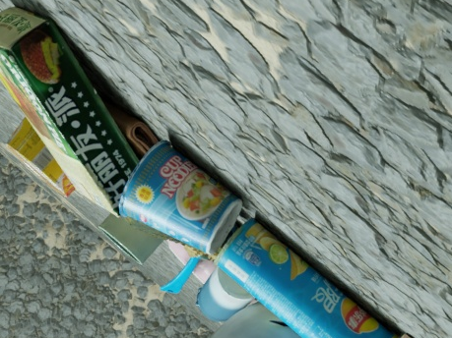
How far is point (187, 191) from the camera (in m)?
0.943
